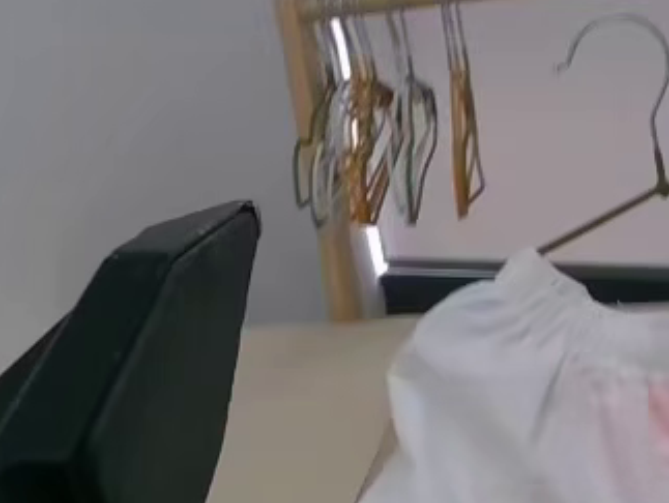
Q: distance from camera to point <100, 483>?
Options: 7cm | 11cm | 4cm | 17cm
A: 7cm
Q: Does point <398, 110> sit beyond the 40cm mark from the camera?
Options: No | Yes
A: Yes
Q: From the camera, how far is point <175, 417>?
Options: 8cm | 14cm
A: 8cm
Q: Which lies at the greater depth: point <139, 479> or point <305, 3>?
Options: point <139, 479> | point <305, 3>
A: point <305, 3>
